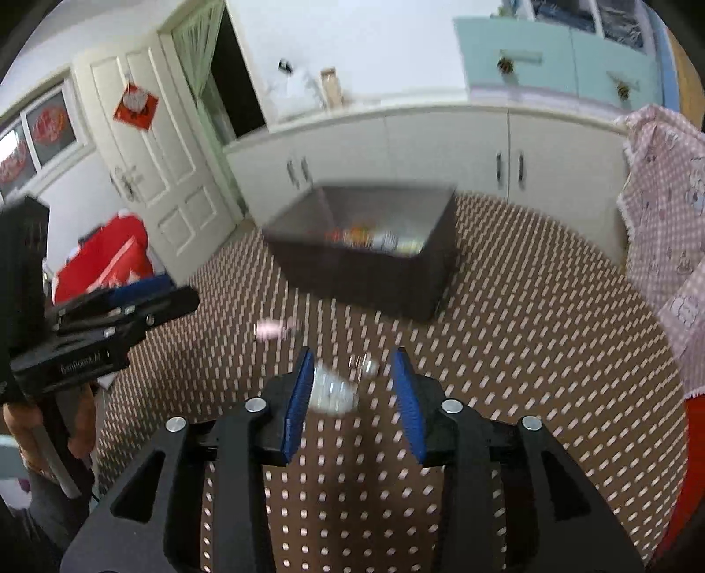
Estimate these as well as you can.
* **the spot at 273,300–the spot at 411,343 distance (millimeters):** 136
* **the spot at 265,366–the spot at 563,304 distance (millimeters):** 237
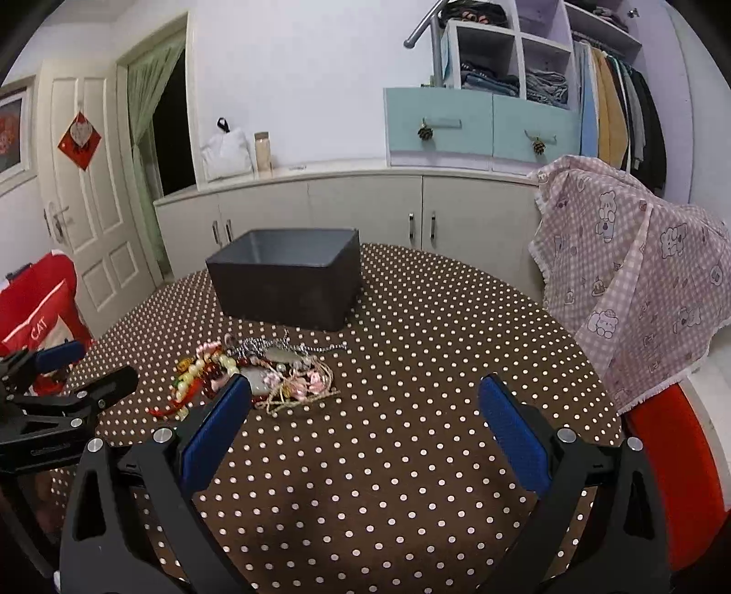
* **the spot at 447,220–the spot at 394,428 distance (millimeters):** 802
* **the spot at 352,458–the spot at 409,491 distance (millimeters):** 40
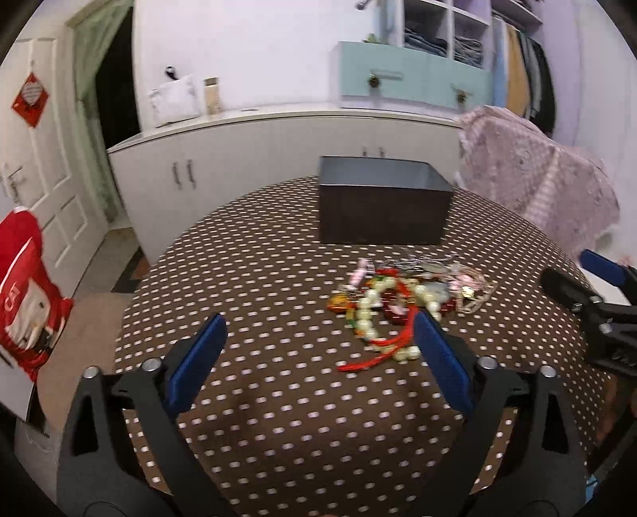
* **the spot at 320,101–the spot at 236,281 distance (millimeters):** 1206
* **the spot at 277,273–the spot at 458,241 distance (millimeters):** 207
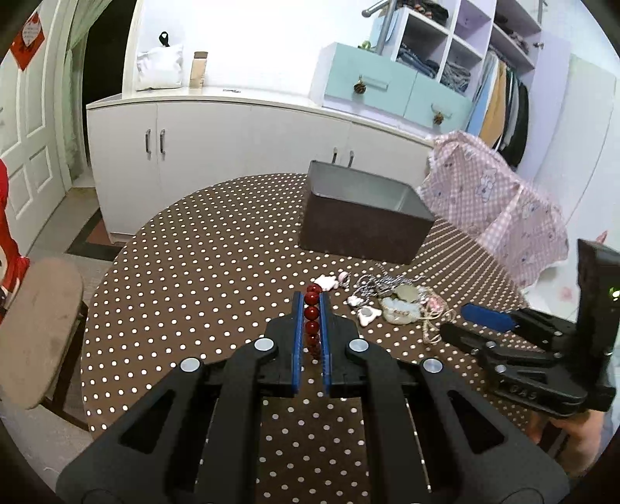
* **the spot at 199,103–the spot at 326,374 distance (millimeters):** 892
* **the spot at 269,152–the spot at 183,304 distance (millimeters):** 772
